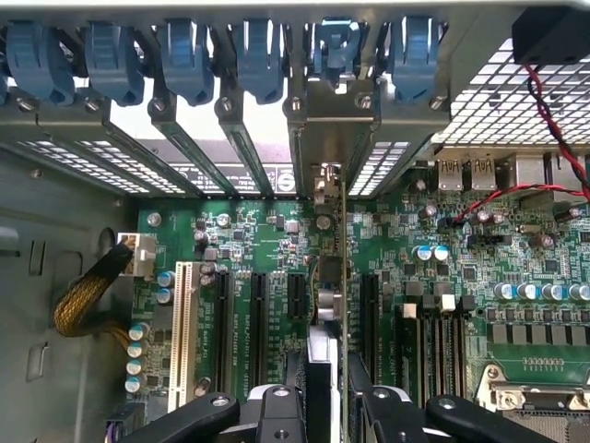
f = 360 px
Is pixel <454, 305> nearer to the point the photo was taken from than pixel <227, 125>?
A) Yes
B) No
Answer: B)
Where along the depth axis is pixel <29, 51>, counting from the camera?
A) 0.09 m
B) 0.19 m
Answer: A)
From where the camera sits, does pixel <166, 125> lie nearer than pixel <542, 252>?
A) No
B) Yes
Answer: B)
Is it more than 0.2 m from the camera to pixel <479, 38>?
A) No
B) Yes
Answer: A)
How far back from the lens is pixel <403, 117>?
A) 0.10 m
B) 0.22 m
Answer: A)
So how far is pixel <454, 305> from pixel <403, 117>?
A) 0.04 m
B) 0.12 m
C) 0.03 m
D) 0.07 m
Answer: B)
